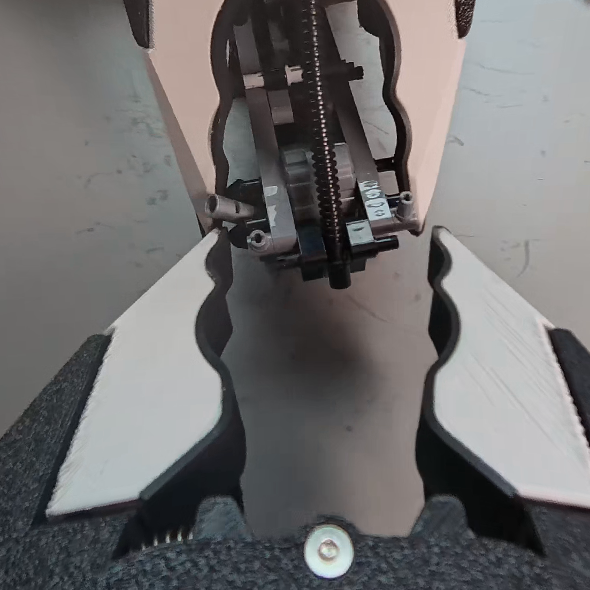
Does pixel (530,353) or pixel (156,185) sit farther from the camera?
pixel (156,185)
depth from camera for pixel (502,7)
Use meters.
0.227 meters
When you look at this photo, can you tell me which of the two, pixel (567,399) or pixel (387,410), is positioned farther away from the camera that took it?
pixel (387,410)
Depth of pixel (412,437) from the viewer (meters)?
0.167 meters
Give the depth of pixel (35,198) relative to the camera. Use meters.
0.212 meters
